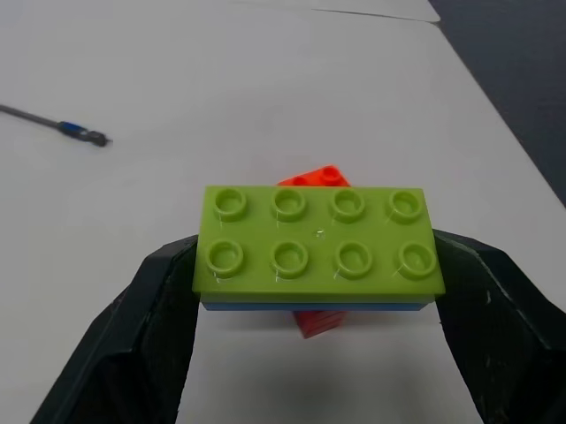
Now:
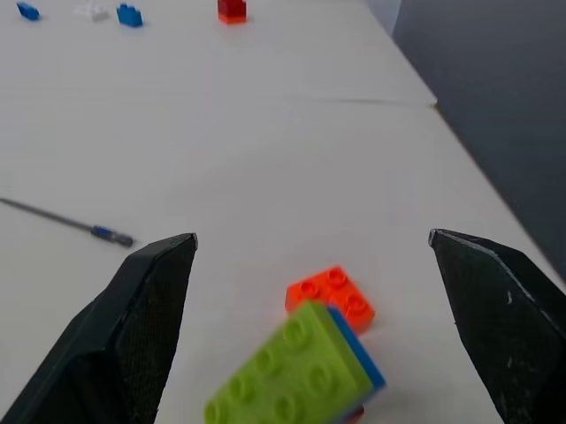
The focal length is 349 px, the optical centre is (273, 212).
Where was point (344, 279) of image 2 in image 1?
[338, 177]
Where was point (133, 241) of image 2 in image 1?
[106, 140]
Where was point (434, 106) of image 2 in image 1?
[437, 24]
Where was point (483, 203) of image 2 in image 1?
[480, 123]
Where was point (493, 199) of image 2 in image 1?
[490, 120]
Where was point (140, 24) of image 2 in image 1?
out of view
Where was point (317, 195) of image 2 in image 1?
[309, 106]
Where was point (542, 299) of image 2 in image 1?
on the gripper
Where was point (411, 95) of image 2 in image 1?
[412, 12]
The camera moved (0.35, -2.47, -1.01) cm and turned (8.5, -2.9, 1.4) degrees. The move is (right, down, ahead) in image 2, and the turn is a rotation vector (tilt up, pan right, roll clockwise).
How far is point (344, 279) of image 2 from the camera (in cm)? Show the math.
Match in image 1: (338, 177)
Lens distortion: small
With the camera's turn undone = (338, 177) rotated by (-8.5, 2.9, -1.4) degrees = (356, 227)
Shift in y = 227 - 279 = -52 px
Pixels from centre = 227 - 212 = 15 px
Depth = (focal length · move down - pixels from centre · move ahead) / shift = (349 · (-2.47) - 15 · (-1.01)) / (-52) = (-862.03 - (-15.15)) / (-52) = -846.88 / (-52) = 16.3 cm
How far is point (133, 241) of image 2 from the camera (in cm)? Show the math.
Match in image 1: (106, 140)
Lens distortion: small
With the camera's turn undone = (106, 140) rotated by (-8.5, 2.9, -1.4) degrees = (129, 197)
Shift in y = 197 - 241 = -44 px
Pixels from centre = 197 - 212 = -15 px
Depth = (focal length · move down - pixels from centre · move ahead) / shift = (349 · (-2.47) - (-15) · (-1.01)) / (-44) = (-862.03 - 15.15) / (-44) = -877.18 / (-44) = 19.9 cm
